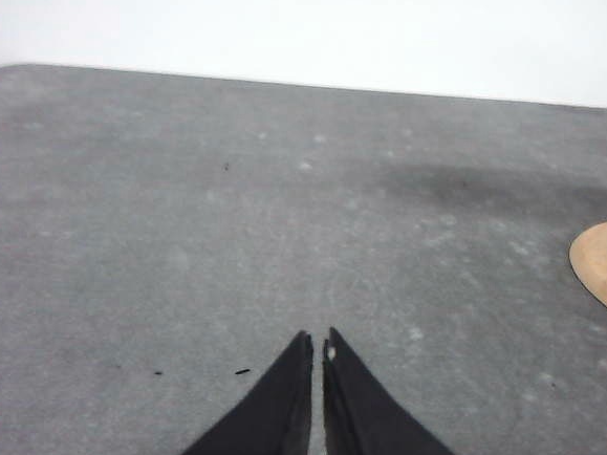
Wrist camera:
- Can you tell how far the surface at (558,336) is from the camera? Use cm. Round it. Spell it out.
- thirty centimetres
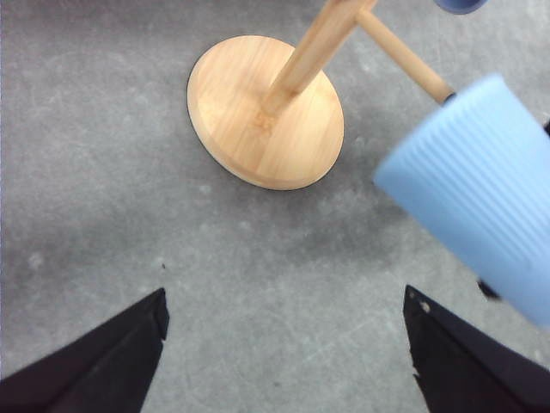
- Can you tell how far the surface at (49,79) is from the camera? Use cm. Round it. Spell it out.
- twenty-nine centimetres
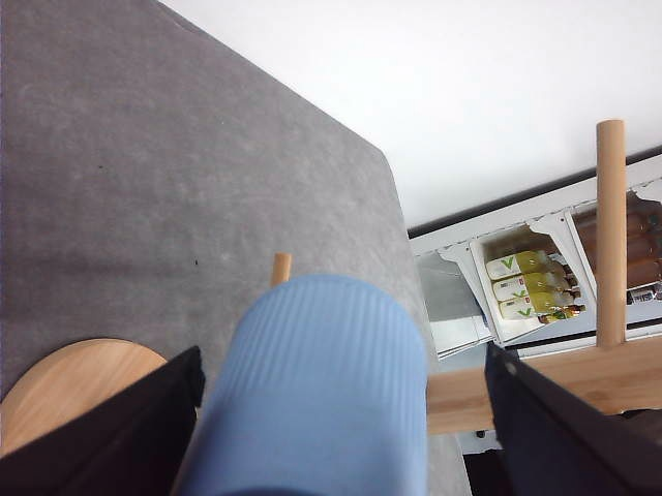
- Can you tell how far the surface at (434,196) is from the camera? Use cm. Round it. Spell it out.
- one hundred twenty-nine centimetres
